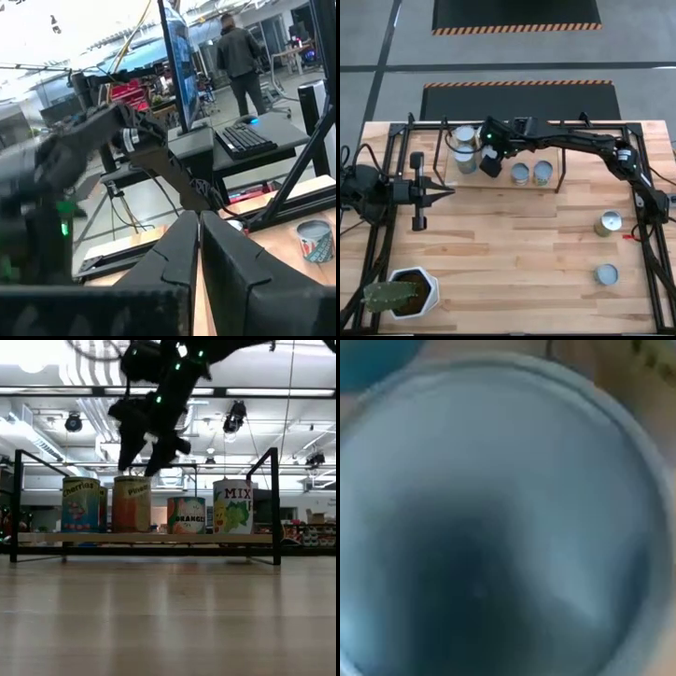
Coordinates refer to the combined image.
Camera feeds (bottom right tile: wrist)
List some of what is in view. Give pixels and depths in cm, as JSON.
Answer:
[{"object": "silvery-topped round tin can", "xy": [481, 555], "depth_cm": 11.6}]

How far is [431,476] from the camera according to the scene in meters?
0.114

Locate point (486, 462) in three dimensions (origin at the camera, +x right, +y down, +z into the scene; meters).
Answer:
(-0.004, -0.008, 0.115)

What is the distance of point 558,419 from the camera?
0.377 feet

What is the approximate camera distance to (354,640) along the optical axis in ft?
0.372

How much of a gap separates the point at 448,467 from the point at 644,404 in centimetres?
6.1

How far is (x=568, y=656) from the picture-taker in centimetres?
11.6

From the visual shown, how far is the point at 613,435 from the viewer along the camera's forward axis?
11.5 centimetres

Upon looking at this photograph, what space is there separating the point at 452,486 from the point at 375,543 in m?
0.017

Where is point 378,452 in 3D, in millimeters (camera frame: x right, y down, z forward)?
(-23, -10, 113)

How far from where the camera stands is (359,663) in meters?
0.113

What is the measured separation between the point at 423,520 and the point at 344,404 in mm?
109

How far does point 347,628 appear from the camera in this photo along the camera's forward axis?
0.113 meters

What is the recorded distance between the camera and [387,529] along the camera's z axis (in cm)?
11.4

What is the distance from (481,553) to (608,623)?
0.025m
